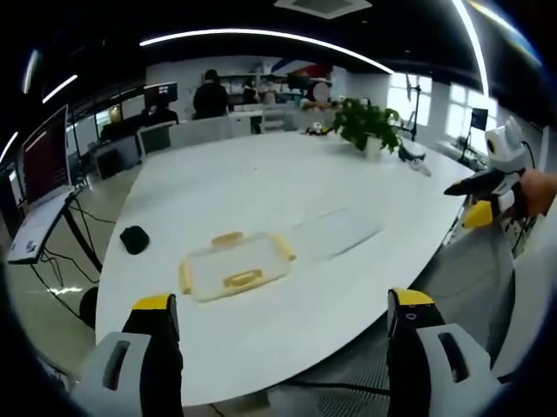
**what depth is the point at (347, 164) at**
732 millimeters.

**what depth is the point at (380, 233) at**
378 millimeters.

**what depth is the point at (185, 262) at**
302 millimeters.

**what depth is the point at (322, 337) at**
203 millimeters.

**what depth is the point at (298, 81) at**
3520 millimeters.

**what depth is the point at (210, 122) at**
1038 millimeters.

